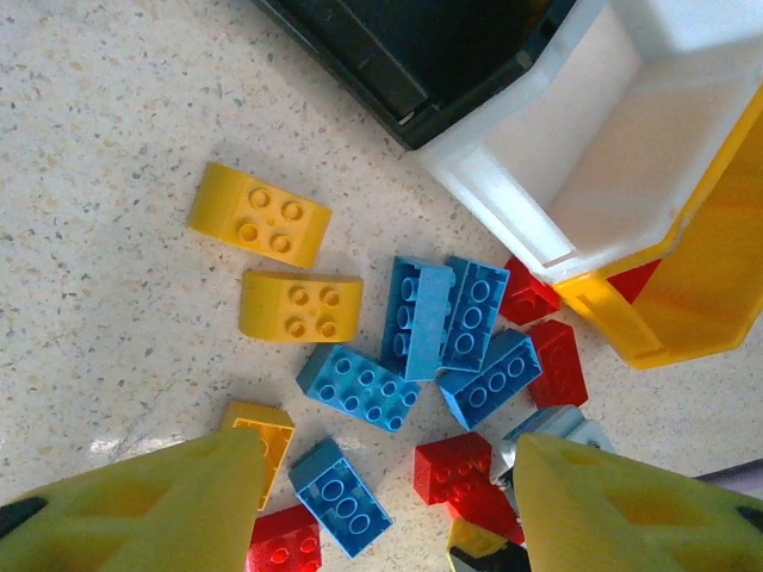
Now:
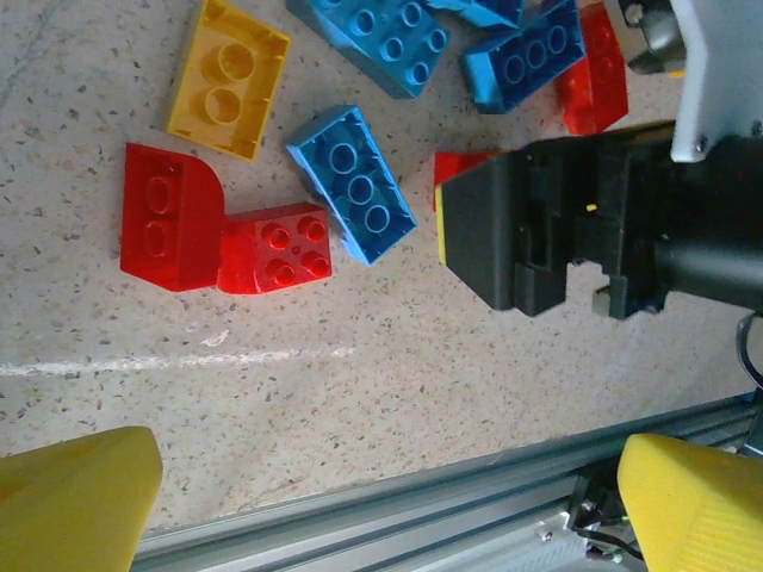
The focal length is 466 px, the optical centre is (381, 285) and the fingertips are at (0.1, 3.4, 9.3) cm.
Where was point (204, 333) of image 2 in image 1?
out of view
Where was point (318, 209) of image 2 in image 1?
[312, 524]
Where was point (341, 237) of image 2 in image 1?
[330, 539]
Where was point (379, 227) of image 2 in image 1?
[361, 529]
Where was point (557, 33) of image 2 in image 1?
[516, 363]
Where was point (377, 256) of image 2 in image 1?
[358, 551]
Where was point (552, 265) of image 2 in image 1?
out of view
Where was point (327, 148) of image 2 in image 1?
[319, 488]
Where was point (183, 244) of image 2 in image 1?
out of view
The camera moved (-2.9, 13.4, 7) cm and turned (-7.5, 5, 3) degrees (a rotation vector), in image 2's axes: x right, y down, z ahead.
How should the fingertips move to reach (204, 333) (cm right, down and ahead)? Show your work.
Same point in image 1: out of view, so can't triangulate
Depth ≈ 20.9 cm
Right of the camera = (x - centre x) · depth / focal length = (204 - 381) · 20.9 / 466 = -7.9 cm
Down from the camera = (y - centre y) · depth / focal length = (333 - 285) · 20.9 / 466 = 2.2 cm
Offset = (right, down, depth) - fingertips = (-7.9, 2.2, 20.9) - (0.1, 3.4, 9.3) = (-8.0, -1.2, 11.6) cm
Would closing now pinch that exact spot? no
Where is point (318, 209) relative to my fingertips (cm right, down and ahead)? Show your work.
Same point in image 1: (312, 524)
Lens distortion: small
Without the rotation = (312, 524) rotated by (7.5, -5, -3) degrees = (286, 458)
Parallax in y = 458 - 209 = 249 px
Pixels from centre = 458 - 285 = 173 px
Depth = (focal length · move down - pixels from centre · move ahead) / parallax = (466 · 13.4 - 173 · 7) / 249 = (6244.4 - 1211) / 249 = 5033.4 / 249 = 20.2 cm
Right of the camera = (x - centre x) · depth / focal length = (318 - 381) · 20.2 / 466 = -2.7 cm
Down from the camera = (y - centre y) · depth / focal length = (209 - 285) · 20.2 / 466 = -3.3 cm
Offset = (right, down, depth) - fingertips = (-2.7, -3.3, 20.2) - (0.1, 3.4, 9.3) = (-2.8, -6.7, 10.9) cm
Would closing now pinch that exact spot? no
